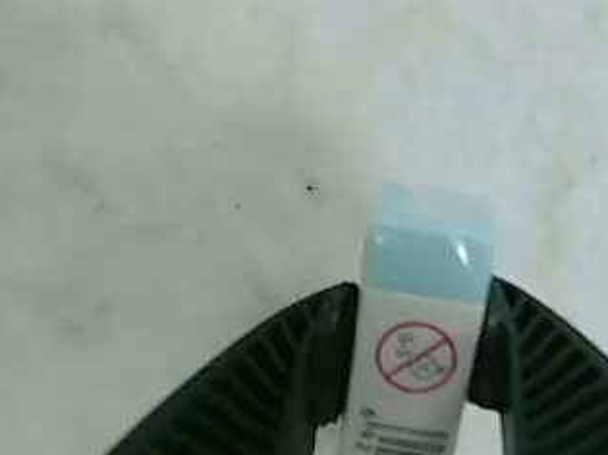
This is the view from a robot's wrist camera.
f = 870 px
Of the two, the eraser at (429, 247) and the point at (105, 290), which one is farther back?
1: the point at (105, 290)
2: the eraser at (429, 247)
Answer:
1
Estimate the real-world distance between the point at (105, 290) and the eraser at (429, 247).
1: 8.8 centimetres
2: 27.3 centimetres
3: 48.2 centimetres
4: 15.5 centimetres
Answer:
1
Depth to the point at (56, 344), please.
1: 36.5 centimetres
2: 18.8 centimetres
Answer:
2
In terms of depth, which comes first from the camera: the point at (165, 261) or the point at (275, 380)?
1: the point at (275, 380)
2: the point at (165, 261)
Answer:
1
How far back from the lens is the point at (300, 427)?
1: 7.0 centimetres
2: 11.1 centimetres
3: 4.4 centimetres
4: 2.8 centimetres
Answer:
2
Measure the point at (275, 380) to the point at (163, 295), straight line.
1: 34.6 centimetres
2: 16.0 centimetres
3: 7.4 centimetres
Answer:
3
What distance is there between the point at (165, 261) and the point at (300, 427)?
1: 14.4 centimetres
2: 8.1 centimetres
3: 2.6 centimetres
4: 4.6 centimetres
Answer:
2
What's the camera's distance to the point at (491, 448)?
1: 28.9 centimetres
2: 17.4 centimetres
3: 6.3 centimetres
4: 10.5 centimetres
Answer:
2
